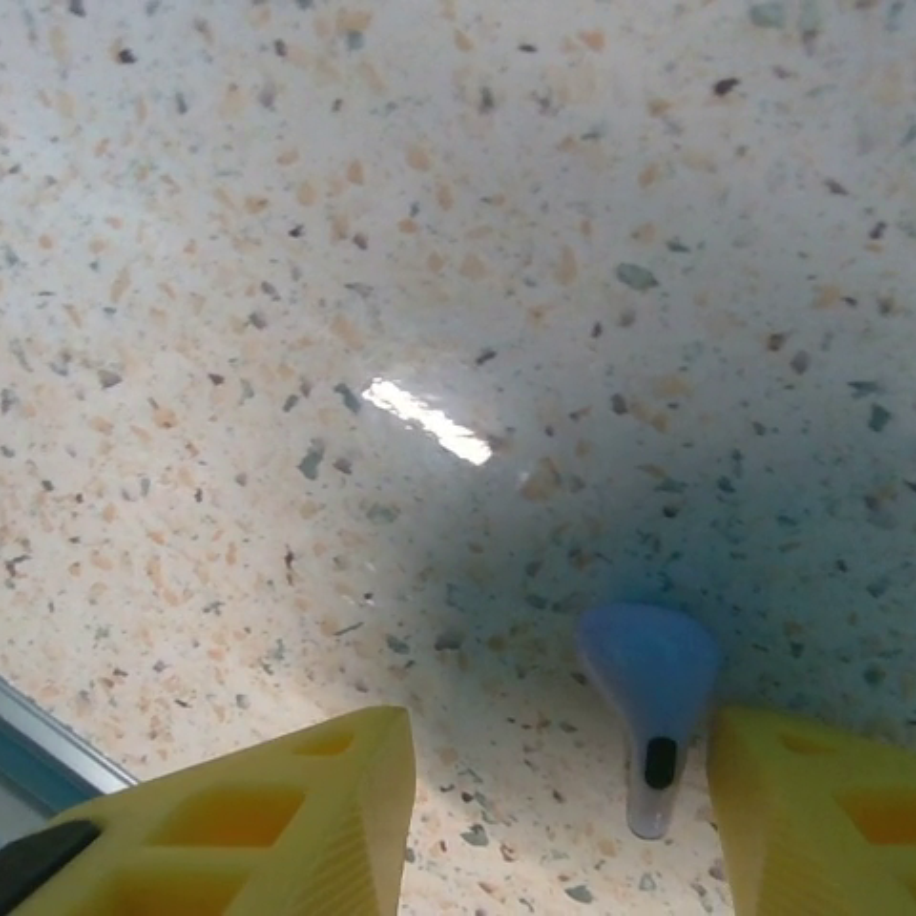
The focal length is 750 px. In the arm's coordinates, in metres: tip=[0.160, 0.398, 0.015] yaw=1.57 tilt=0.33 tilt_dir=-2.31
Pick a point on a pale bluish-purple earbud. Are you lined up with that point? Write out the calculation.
Pale bluish-purple earbud: pixel (649, 657)
Going straight down, the gripper lands at: (570, 725)
Error right in the picture ~ 0.011 m
Error up in the picture ~ 0.014 m
Picture right, in the arm's axes = (cos(yaw), sin(yaw)) = (cos(1.57), sin(1.57)) = (0.001, 1.000)
Picture up, in the arm's axes = (-sin(yaw), cos(yaw)) = (-1.000, 0.001)
Move = error right * picture right + error up * picture up = 0.011 * (0.001, 1.000) + 0.014 * (-1.000, 0.001) = (-0.014, 0.011) m
Target = tip + move = (0.160, 0.398) + (-0.014, 0.011) = (0.146, 0.409) m
Length of the move = sqrt((-0.014)**2 + 0.011**2) = 0.018 m
Lined up (within 0.02 m)? 0.018 < 0.02, so yes
